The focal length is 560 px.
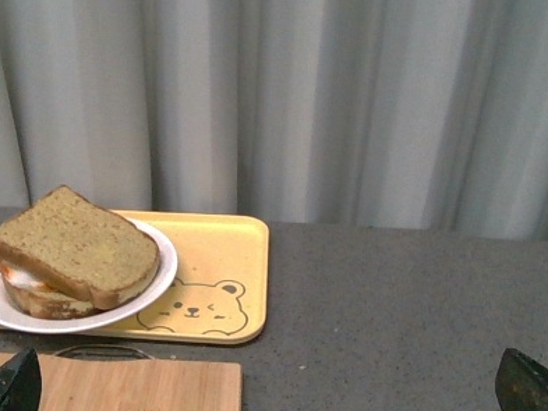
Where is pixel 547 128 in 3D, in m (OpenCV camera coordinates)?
(0.303, -0.085, 0.661)

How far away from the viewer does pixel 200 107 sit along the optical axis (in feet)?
2.110

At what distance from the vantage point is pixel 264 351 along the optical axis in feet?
1.618

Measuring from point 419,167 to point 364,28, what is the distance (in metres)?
0.174

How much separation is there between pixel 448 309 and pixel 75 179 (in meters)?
0.458

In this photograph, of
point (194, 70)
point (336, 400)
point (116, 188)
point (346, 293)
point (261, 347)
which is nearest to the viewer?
point (336, 400)

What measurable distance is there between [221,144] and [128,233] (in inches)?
7.11

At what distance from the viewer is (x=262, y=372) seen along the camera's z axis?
1.542 ft

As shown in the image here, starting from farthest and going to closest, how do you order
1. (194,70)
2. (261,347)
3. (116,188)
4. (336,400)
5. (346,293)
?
(116,188) → (194,70) → (346,293) → (261,347) → (336,400)

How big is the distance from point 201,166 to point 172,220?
0.261 feet

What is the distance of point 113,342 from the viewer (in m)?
0.492

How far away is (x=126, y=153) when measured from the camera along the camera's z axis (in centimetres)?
66.8

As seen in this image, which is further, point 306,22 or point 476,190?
point 476,190

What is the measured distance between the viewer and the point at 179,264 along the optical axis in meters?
0.614

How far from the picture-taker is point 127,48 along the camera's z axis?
61.5 cm

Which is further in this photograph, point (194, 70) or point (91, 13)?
point (194, 70)

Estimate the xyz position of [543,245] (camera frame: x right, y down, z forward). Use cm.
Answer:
(32.1, 5.0, 70.2)

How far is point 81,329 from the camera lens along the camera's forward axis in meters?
0.466

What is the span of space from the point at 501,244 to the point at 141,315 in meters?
0.441

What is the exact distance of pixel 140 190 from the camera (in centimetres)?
69.9

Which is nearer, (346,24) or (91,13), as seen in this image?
(91,13)

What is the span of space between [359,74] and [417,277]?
0.800ft

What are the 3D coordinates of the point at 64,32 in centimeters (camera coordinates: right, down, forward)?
(-22.7, -18.8, 59.2)
